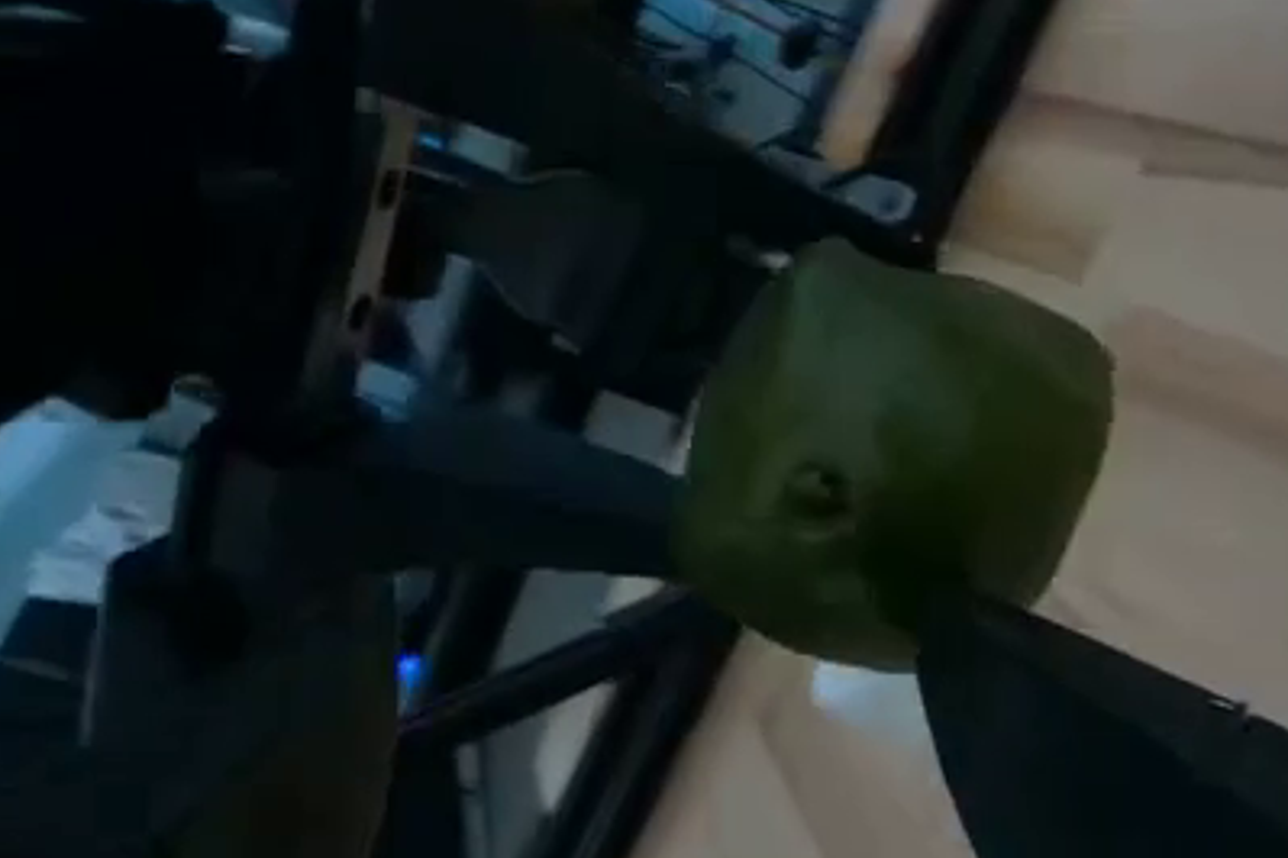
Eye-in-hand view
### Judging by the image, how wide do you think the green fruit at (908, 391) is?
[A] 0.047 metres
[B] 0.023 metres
A

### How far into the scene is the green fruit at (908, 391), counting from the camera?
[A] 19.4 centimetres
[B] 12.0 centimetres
B

